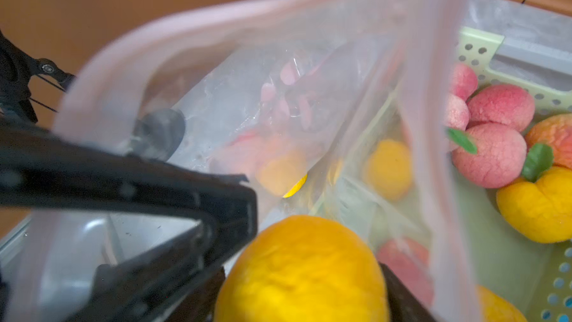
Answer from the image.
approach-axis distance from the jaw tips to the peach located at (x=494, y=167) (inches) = 4.8
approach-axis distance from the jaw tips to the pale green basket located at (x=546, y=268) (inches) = 3.2
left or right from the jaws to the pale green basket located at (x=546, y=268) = right
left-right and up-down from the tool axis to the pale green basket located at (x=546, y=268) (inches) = 9.5 to the right, then 3.9 down
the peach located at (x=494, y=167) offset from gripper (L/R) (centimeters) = 19.0 to the right
